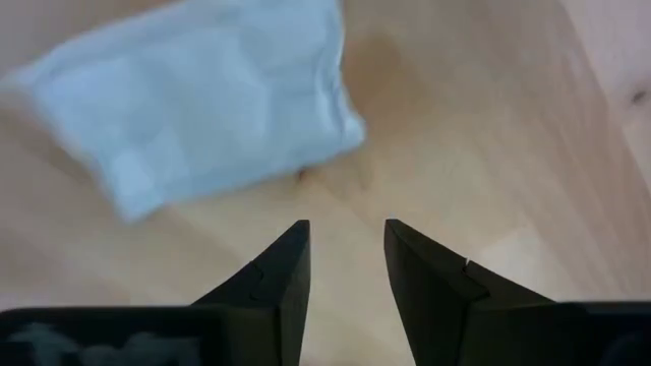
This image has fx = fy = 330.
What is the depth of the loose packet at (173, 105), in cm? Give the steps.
True size ≈ 9.0 cm
Endpoints: (59, 140), (341, 54)
Size in pixels = √((341 - 59)² + (140 - 54)²) = 295 px
Depth = focal length · true size / size in pixels = 330 · 9.0 / 295 = 10.1 cm
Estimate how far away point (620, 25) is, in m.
0.103
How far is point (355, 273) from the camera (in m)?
0.143
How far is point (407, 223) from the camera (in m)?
0.132
